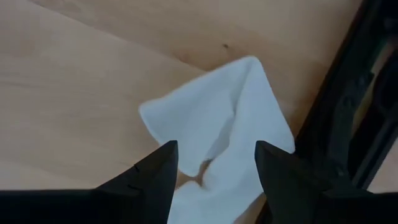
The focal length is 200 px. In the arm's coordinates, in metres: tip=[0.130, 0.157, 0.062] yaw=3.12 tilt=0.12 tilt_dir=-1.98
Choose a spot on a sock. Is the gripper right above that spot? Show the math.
Sock: pixel (224, 134)
Where the gripper would land: (211, 119)
Error right in the image ≈ 0.011 m
Error up in the image ≈ -0.015 m
Image right, in the arm's axes = (cos(yaw), sin(yaw)) = (cos(3.12), sin(3.12)) = (-1.000, 0.022)
Image up, in the arm's axes = (-sin(yaw), cos(yaw)) = (-0.022, -1.000)
Move = error right × image right + error up × image up = 0.011 × (-1.000, 0.022) + (-0.015) × (-0.022, -1.000) = (-0.011, 0.015) m
Goal = tip + move = (0.130, 0.157) + (-0.011, 0.015) = (0.119, 0.172) m
Length of the move = √((-0.011)² + 0.015²) = 0.019 m
Lined up (within 0.02 m)? 0.019 < 0.02, so yes
